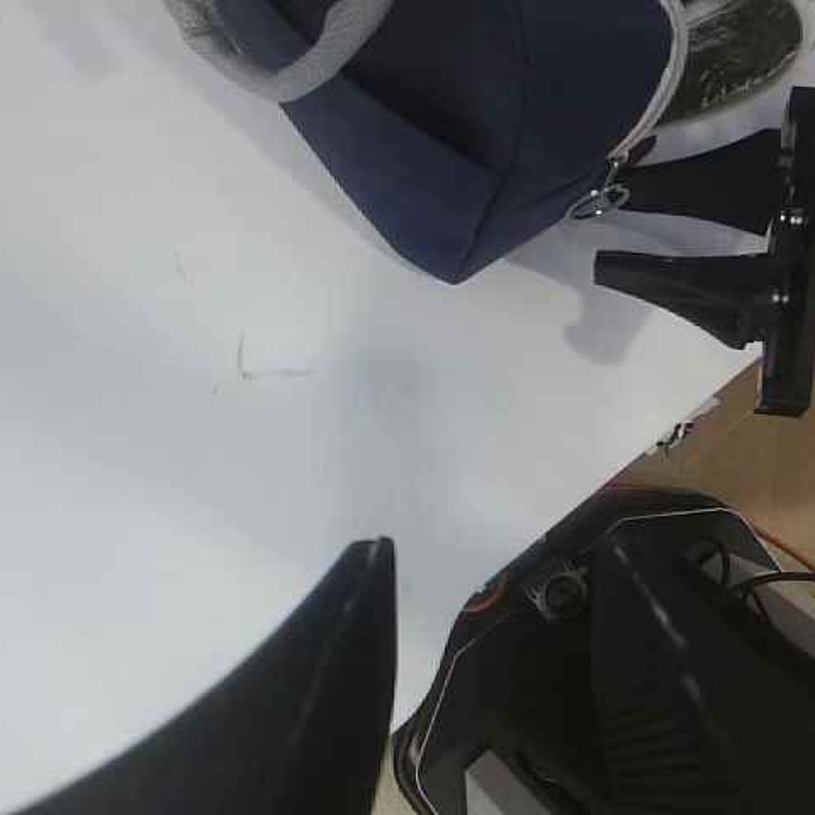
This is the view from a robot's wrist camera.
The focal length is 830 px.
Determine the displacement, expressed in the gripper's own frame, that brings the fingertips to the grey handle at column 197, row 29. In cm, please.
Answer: The gripper should go 10.8 centimetres to the left, 8.2 centimetres up and 23.3 centimetres forward.
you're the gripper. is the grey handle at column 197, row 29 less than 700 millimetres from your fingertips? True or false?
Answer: true
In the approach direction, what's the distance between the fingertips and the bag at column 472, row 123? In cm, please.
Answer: It's 18.2 centimetres.
